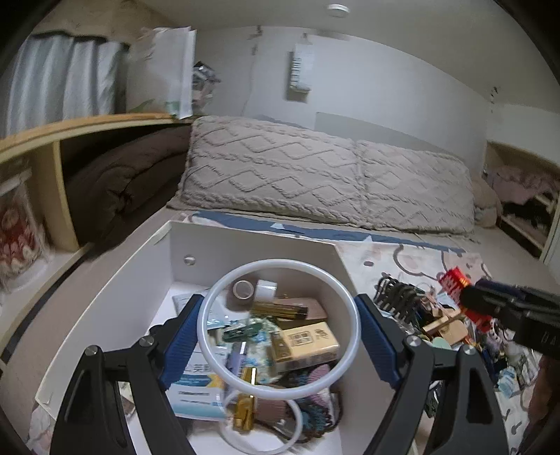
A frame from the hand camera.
Of the two, pixel (427,271) and pixel (319,251), which one is farther back? Use a full sentence.
Between pixel (427,271) and pixel (319,251), the one lying at greater depth is pixel (427,271).
Of the two, pixel (113,285) and pixel (273,159), which one is farther back? Use a full sentence.
Between pixel (113,285) and pixel (273,159), the one lying at greater depth is pixel (273,159).
Of the two, pixel (424,229) and pixel (242,252), which one is farther back? Use a full sentence.
Between pixel (424,229) and pixel (242,252), the one lying at greater depth is pixel (424,229).
How far does pixel (390,327) lie from the point of view of this shot? Use a full sentence.
From the lens, pixel (390,327) is about 0.077 m away.
How far is it from pixel (390,327) over to pixel (427,271)? Use a full sentence.
Measured point to point, pixel (390,327) and pixel (427,271) are 0.509 m apart.
